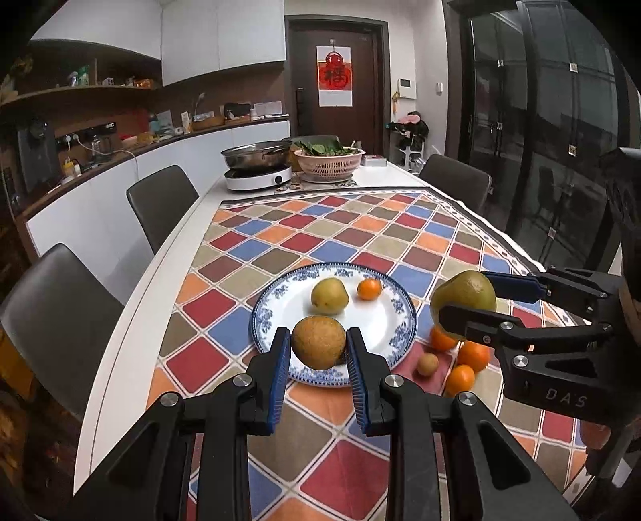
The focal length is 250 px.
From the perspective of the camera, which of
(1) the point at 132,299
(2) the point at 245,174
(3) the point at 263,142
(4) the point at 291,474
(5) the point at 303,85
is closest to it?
(4) the point at 291,474

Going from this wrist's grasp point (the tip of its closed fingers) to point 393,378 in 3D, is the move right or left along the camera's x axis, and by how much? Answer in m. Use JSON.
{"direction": "right", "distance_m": 0.027}

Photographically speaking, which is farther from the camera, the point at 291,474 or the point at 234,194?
the point at 234,194

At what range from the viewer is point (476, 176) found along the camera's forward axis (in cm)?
68.8

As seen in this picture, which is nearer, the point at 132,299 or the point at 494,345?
the point at 494,345

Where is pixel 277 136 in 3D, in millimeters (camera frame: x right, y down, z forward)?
(-321, -1090, 1741)

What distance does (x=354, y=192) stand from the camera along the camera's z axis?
749 millimetres

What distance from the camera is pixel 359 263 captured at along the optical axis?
434mm

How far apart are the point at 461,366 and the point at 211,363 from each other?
298 millimetres

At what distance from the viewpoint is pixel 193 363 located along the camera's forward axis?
27.3cm

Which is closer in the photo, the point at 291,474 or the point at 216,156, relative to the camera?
the point at 291,474

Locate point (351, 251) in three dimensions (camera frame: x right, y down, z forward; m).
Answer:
(0.065, -0.040, 0.467)

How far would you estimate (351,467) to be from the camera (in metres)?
0.175

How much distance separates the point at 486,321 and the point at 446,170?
92.8 cm

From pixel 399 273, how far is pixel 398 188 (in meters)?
0.503

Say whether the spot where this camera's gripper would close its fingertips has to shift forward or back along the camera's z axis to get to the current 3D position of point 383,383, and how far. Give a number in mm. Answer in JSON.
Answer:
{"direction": "back", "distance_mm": 53}

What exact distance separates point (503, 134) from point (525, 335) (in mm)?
1860

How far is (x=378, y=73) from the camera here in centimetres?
180.6

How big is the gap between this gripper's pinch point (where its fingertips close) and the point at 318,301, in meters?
0.184

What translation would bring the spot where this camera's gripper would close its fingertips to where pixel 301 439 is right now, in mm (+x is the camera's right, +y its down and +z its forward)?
(-16, 128, 71)

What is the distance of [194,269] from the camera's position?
44.2 cm

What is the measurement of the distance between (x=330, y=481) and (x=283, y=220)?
0.543m

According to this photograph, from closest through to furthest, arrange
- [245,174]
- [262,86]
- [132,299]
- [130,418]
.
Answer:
[130,418] < [132,299] < [245,174] < [262,86]

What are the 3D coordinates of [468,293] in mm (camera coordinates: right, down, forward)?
(94, 13, 133)

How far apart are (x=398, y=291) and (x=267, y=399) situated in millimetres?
305

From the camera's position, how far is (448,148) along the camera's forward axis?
1632mm

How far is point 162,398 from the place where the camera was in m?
0.063
